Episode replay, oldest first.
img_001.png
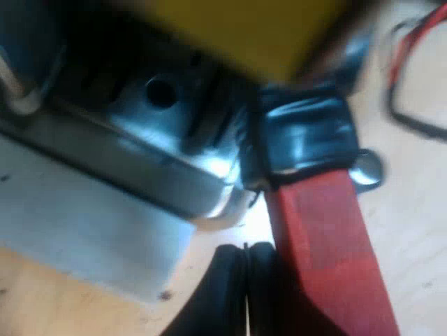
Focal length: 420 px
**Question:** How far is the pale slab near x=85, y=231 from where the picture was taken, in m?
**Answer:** approx. 0.228 m

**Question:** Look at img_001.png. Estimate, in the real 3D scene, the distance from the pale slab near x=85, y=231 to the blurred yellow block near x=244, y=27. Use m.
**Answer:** approx. 0.188 m

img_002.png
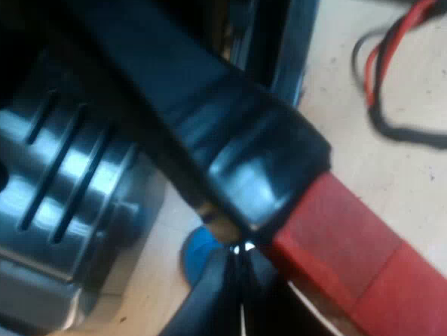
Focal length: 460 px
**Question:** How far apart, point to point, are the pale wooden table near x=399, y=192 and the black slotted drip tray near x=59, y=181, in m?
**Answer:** approx. 0.207 m

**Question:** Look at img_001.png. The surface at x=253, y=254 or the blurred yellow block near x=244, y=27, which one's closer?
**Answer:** the blurred yellow block near x=244, y=27

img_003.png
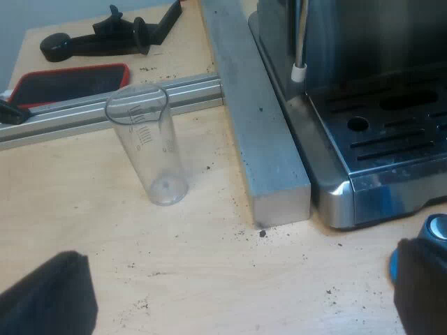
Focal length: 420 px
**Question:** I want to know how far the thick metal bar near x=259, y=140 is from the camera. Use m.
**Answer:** approx. 0.390 m

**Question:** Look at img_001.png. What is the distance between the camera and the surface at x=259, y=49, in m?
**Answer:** approx. 0.069 m

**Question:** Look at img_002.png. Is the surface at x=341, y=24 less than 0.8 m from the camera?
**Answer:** yes

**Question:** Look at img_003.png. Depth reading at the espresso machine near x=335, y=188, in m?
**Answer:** approx. 0.343 m

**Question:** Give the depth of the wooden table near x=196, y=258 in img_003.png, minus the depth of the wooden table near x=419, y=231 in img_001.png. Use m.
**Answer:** 0.061 m

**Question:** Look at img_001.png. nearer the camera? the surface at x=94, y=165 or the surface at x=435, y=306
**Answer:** the surface at x=94, y=165

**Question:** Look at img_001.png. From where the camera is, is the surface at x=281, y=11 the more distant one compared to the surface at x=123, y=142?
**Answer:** no

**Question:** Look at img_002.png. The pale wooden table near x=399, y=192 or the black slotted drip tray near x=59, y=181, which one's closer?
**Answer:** the black slotted drip tray

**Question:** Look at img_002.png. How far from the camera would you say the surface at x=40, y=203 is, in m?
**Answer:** approx. 0.209 m

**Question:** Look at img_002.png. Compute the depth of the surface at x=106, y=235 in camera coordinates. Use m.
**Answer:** approx. 0.214 m

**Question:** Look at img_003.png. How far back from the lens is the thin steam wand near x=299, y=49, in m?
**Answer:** approx. 0.375 m

